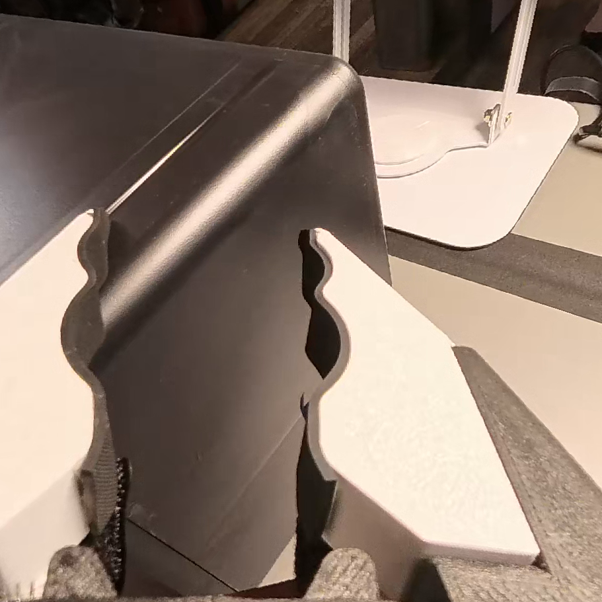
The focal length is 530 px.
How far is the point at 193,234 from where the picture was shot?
0.140 metres

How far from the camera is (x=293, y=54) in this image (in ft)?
0.589

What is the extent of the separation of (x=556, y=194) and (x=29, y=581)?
40.9cm

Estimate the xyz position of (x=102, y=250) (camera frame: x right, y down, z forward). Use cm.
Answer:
(-4.9, -1.2, 12.2)

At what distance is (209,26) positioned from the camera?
259.2cm

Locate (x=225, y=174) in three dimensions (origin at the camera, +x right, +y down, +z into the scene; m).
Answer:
(-0.023, -0.037, 0.148)

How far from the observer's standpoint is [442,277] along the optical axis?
0.377 m

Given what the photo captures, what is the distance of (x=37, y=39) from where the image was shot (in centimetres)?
23.7

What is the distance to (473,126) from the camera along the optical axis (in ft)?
1.478

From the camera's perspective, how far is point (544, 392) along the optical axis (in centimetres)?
31.9

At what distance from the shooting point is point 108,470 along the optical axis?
75mm

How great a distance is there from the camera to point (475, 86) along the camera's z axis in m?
1.874

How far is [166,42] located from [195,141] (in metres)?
0.075

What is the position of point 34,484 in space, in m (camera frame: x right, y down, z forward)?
(-0.035, 0.023, 0.064)
